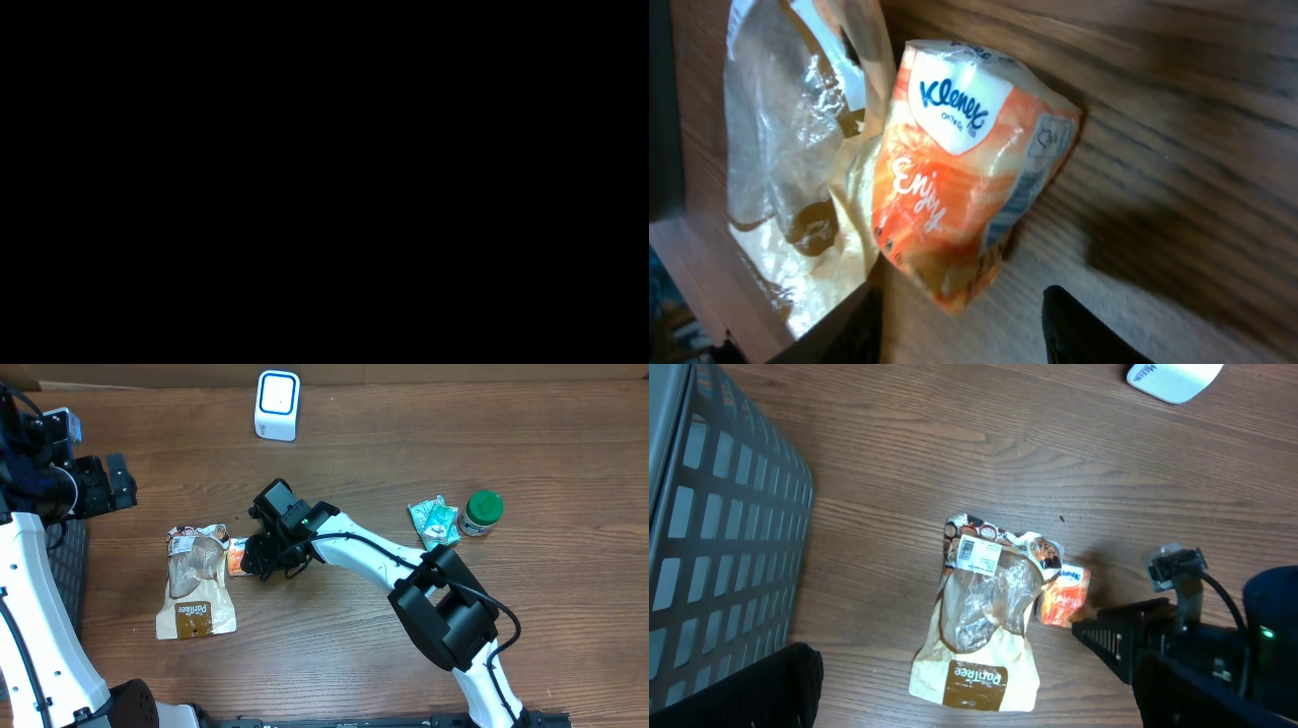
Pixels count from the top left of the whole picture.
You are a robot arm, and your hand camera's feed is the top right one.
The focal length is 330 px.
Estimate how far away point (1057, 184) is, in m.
0.11
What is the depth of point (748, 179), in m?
0.16
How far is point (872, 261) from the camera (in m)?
0.16
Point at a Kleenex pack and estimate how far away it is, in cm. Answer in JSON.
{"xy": [964, 173], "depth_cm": 9.3}
